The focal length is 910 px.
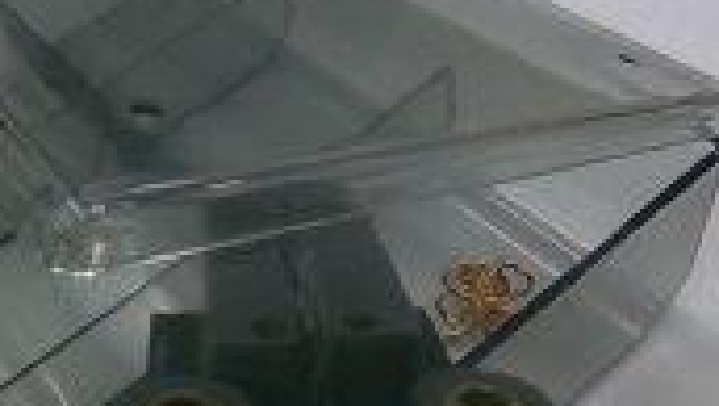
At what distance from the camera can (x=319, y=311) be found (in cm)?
8.2

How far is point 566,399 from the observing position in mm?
175

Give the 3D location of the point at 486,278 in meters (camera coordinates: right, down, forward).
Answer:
(0.025, 0.015, 0.190)

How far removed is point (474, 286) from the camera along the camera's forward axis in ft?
0.62

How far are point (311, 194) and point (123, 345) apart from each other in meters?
0.11

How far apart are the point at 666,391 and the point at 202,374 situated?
12.3 centimetres

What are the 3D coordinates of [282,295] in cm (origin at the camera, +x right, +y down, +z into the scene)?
(-0.7, 0.9, 8.5)

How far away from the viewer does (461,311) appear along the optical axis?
0.19 meters

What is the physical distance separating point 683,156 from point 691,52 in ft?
0.29

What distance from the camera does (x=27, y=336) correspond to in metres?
0.20

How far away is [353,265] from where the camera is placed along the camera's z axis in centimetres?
9.0

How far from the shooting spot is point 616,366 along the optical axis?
182 mm

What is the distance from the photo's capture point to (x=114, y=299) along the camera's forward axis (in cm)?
20.0

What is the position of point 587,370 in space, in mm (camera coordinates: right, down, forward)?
(40, 30, 174)

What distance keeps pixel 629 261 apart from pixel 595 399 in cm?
3.6

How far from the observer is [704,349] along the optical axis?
18.3 centimetres
